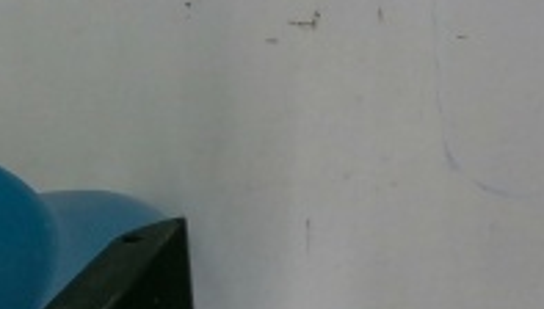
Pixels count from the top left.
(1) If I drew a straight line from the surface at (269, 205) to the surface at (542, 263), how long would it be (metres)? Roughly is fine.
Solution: It's about 0.13m.
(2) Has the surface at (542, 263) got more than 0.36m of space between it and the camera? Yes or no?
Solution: No.
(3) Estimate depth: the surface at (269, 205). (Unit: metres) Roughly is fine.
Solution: About 0.27m.
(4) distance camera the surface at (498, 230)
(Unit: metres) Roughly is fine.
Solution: Somewhere near 0.26m.
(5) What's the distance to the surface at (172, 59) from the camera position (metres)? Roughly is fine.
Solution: Its depth is about 0.28m.
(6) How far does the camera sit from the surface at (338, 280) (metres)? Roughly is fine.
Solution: It's 0.26m away.
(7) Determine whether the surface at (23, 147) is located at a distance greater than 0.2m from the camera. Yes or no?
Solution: Yes.
